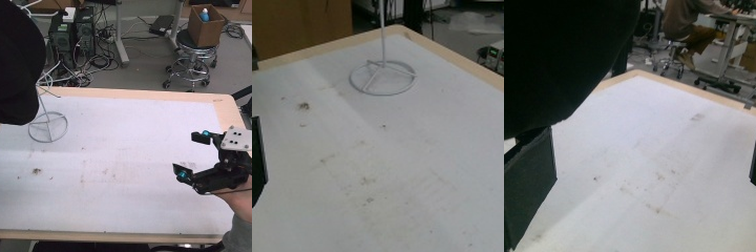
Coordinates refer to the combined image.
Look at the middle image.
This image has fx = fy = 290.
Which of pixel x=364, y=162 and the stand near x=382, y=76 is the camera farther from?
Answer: The stand near x=382, y=76.
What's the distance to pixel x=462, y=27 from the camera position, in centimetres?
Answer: 257.4 cm.
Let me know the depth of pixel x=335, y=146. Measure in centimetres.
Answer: 44.4 cm.
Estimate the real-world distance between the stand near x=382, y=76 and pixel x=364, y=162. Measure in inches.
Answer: 9.4 in.
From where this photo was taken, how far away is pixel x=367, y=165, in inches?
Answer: 16.3 in.
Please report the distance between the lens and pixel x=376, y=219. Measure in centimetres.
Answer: 34.9 cm.
